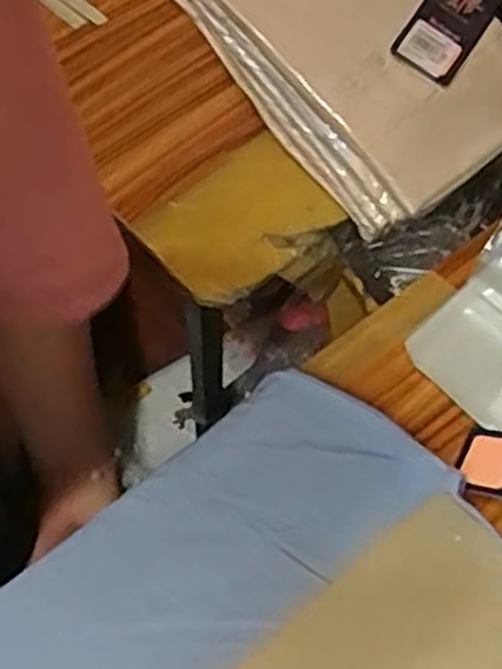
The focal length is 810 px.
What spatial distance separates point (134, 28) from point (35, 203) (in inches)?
16.44

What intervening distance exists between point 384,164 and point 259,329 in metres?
0.927

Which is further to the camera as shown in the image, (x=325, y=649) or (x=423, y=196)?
(x=423, y=196)

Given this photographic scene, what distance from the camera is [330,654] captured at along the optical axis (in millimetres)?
441

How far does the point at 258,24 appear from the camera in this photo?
533mm

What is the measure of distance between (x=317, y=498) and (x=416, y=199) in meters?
0.197

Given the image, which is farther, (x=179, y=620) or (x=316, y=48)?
(x=316, y=48)

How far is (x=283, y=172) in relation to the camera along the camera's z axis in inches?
23.48

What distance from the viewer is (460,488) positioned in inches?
18.65

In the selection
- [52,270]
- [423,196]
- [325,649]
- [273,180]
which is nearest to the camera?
[52,270]

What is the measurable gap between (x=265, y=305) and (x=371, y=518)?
96.2 centimetres

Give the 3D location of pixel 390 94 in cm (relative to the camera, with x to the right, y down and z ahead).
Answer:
(9.1, -15.7, 53.2)

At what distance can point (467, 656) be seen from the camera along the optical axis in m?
0.431

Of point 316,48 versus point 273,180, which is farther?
point 273,180

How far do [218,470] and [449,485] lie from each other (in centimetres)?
13.4

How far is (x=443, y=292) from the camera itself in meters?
0.560

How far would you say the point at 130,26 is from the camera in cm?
70.2

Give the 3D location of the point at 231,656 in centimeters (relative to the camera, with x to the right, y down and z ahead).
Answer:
(-1.1, 17.2, 43.8)

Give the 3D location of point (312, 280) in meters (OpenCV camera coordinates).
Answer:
(0.044, -0.039, 0.586)

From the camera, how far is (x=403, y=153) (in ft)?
1.709

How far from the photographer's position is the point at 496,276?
53.6cm

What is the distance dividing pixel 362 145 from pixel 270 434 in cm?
19.2

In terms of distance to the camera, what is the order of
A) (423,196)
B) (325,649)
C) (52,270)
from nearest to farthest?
(52,270)
(325,649)
(423,196)
